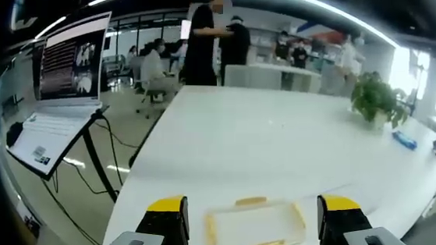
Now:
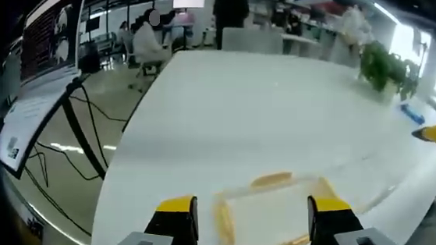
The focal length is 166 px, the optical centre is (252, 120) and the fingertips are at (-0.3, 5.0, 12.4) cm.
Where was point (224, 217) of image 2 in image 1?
[211, 225]
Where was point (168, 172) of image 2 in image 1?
[171, 191]
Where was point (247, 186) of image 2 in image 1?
[232, 204]
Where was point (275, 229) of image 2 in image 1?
[251, 237]
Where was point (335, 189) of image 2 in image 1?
[305, 212]
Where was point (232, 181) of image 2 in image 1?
[220, 200]
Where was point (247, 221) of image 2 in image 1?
[229, 230]
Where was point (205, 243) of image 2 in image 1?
out of view
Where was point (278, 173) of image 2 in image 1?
[255, 197]
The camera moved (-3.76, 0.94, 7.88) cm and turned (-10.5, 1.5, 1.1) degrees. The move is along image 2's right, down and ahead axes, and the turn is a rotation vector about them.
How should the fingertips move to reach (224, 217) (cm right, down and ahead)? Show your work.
Same point in image 1: (211, 225)
Lens distortion: too large to triangulate
Depth ≈ 20.0 cm
Right of the camera ≈ -3.9 cm
Down from the camera ≈ 13.3 cm
Offset = (right, down, depth) − fingertips = (-3.9, 13.3, 20.0) − (-0.3, 5.0, 12.4) = (-3.6, 8.3, 7.6) cm
If I closed now, would that point be between the fingertips? no
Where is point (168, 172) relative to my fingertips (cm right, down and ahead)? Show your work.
Same point in image 1: (171, 191)
Lens distortion: too large to triangulate
Depth ≈ 24.8 cm
Right of the camera ≈ -14.3 cm
Down from the camera ≈ 8.7 cm
Offset = (right, down, depth) − fingertips = (-14.3, 8.7, 24.8) − (-0.3, 5.0, 12.4) = (-14.0, 3.7, 12.4) cm
If I closed now, would that point be between the fingertips? no
